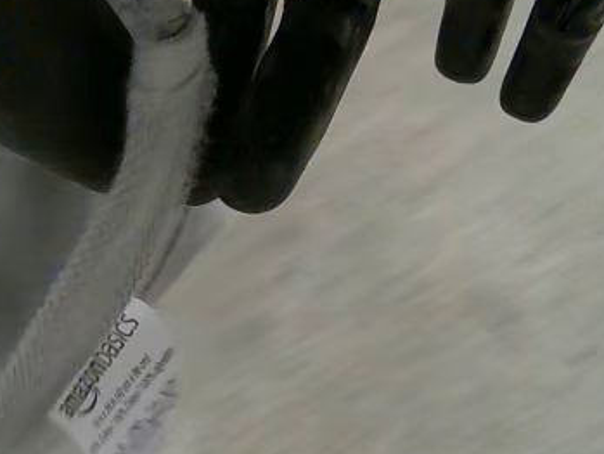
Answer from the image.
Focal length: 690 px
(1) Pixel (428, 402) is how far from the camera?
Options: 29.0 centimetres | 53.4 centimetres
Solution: 53.4 centimetres
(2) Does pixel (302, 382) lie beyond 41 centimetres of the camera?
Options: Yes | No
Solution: Yes
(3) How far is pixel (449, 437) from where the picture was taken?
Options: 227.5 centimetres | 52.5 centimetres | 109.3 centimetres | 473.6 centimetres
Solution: 52.5 centimetres
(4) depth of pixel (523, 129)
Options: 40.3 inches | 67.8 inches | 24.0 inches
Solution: 24.0 inches
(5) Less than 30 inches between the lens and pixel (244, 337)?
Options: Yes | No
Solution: Yes
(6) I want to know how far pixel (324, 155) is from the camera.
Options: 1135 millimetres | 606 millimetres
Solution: 606 millimetres
